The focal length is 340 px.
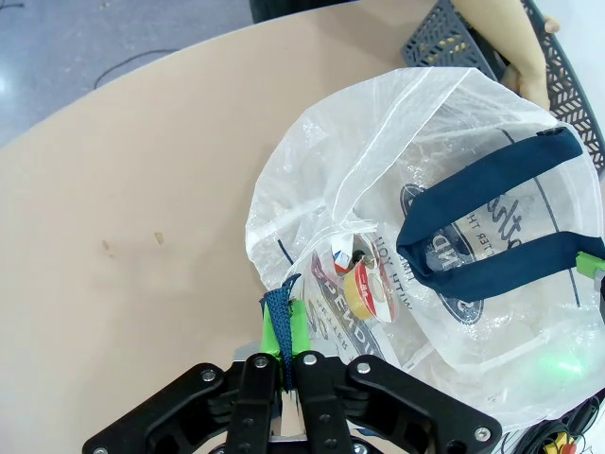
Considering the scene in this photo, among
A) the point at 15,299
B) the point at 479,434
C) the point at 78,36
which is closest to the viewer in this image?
the point at 479,434

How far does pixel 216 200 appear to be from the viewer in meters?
0.342

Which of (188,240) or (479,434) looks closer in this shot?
(479,434)

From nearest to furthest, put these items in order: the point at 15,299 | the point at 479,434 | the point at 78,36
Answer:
1. the point at 479,434
2. the point at 15,299
3. the point at 78,36

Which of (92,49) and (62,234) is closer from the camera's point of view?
(62,234)

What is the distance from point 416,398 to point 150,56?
146.3cm

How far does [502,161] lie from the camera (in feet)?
0.639

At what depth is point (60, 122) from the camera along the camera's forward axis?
0.995 feet

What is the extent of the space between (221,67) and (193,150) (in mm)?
105

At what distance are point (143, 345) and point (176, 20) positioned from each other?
139.6cm

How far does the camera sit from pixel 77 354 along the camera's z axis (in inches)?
11.53

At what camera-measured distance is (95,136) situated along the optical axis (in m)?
0.314

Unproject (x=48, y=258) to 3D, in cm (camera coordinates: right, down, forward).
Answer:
(-26.9, 2.8, 29.3)

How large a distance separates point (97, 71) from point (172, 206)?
1.217 m

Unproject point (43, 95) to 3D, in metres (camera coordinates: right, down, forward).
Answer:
(-1.070, -0.566, 1.049)

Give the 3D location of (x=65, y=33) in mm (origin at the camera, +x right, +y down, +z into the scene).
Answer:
(-1054, -882, 1077)

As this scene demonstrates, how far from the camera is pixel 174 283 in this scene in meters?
0.326

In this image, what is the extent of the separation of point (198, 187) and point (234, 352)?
17.3 cm

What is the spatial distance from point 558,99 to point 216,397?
22.04 inches

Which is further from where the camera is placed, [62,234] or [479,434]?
[62,234]

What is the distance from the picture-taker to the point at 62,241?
29.9 centimetres

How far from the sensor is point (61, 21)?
1.072 meters

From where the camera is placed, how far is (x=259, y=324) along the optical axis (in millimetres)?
343
